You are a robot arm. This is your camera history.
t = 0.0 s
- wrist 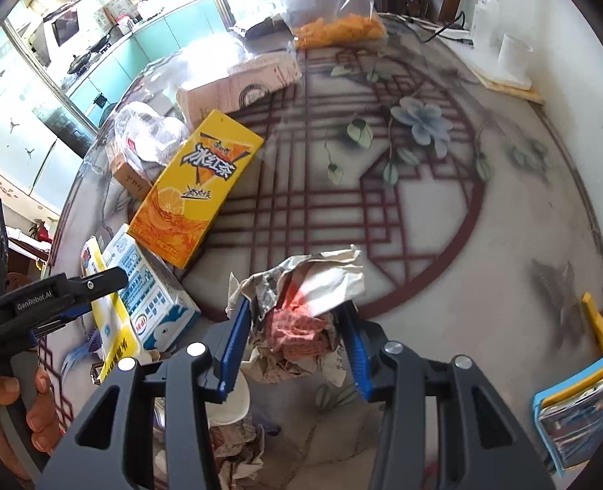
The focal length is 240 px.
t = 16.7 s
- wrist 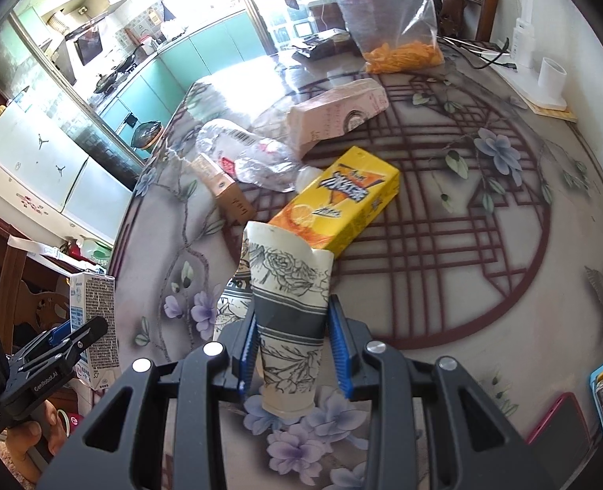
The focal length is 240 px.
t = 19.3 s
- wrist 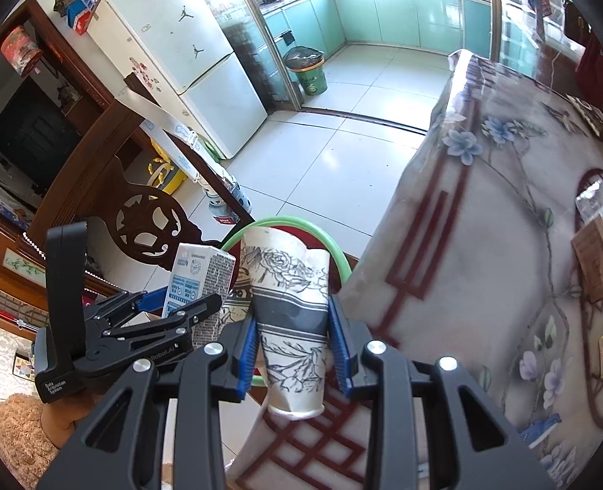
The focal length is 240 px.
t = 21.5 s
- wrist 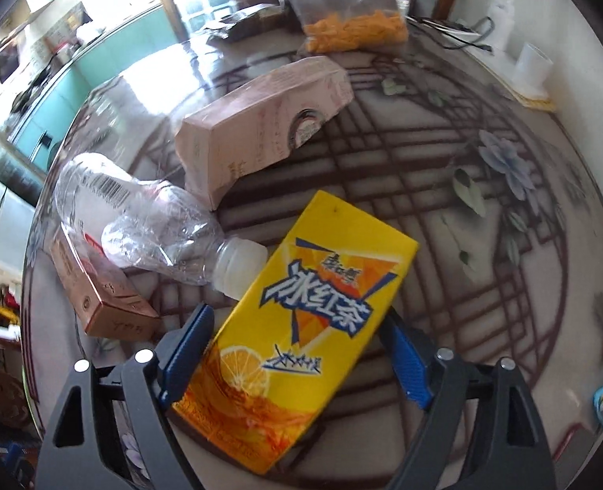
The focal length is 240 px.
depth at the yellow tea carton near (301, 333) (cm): 9.4
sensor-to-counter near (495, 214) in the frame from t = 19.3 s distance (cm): 20.3
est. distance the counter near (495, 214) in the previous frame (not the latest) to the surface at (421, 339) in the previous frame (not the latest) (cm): 15.9
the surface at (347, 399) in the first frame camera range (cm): 14.5
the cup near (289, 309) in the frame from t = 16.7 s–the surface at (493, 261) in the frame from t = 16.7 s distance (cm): 19.9
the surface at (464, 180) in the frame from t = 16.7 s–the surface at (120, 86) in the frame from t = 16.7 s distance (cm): 249.9
